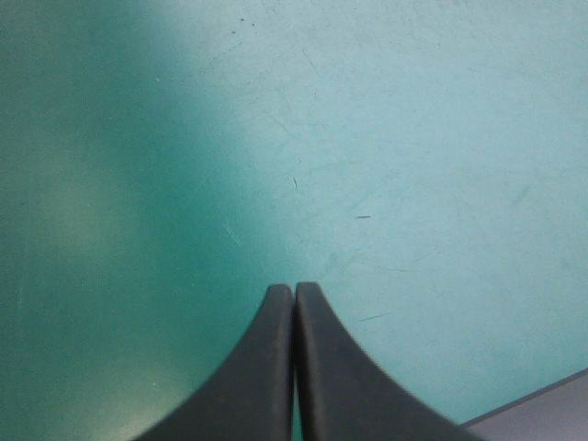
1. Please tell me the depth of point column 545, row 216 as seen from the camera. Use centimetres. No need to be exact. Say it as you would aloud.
Twenty-eight centimetres
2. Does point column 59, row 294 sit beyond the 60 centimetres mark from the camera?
No
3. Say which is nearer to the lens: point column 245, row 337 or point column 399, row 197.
Point column 245, row 337
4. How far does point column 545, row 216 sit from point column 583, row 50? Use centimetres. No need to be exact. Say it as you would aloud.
Thirteen centimetres
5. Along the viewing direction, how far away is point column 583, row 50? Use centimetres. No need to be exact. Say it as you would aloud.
Thirty-two centimetres
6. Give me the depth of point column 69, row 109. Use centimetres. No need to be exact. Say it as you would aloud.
Thirty-five centimetres
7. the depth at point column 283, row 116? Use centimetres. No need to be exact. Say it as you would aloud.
Thirty-two centimetres
